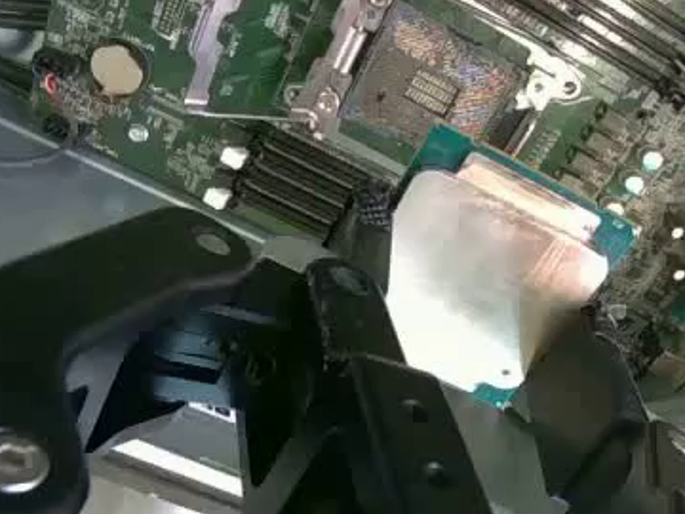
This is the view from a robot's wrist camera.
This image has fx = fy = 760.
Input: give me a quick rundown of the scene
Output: A black gripper is in the foreground, with a processor that has a shiny metal lid and a teal substrate between its fingers. Behind it is a green circuit board with an exposed socket, metal latching hardware and rows of dark slots.
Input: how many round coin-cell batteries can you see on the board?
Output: There is one coin-cell battery visible.
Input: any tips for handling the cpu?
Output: Hold it by its edges and keep anything from touching the contacts on its underside.
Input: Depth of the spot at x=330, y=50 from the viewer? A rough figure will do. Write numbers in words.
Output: thirty centimetres
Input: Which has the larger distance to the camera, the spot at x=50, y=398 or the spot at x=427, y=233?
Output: the spot at x=427, y=233
